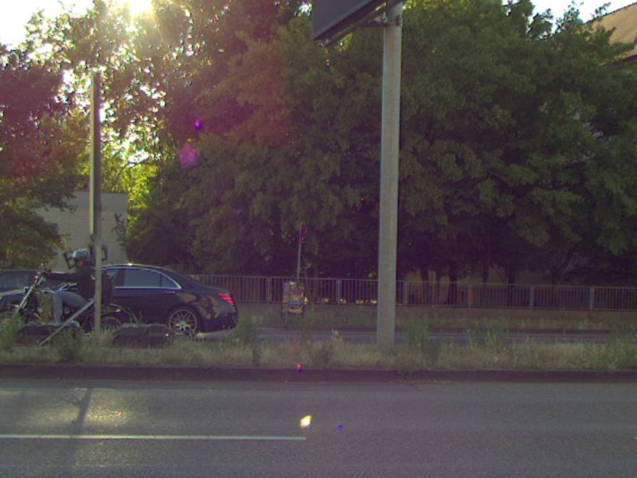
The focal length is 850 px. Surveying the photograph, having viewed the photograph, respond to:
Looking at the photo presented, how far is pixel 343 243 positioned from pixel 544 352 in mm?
17211

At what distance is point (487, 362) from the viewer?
1121 centimetres

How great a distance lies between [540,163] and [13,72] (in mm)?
17462

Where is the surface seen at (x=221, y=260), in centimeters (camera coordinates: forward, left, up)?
(2798, 325, -68)

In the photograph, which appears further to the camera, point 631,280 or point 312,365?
point 631,280

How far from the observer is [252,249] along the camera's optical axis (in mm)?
32920

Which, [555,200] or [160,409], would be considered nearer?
[160,409]

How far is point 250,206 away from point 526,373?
626 inches

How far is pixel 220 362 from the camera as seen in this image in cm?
1024

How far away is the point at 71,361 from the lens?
9.83 metres

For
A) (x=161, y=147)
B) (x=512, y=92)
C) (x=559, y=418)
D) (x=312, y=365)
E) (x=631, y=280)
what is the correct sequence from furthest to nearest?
(x=161, y=147), (x=631, y=280), (x=512, y=92), (x=312, y=365), (x=559, y=418)

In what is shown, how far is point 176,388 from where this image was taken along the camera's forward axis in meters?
8.97

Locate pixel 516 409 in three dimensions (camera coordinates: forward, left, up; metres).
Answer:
(8.59, -1.96, -1.64)

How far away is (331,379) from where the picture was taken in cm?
1013

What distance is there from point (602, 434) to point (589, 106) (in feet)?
72.7

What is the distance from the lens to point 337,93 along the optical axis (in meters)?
27.1

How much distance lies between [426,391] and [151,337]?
372 cm

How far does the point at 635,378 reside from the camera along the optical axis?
36.8 ft

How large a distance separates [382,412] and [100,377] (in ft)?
11.2

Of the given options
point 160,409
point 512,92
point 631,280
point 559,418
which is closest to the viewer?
point 160,409

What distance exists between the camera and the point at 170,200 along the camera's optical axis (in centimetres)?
3652

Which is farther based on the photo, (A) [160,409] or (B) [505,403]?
(B) [505,403]

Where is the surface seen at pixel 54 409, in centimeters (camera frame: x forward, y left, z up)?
(762, 244, -151)
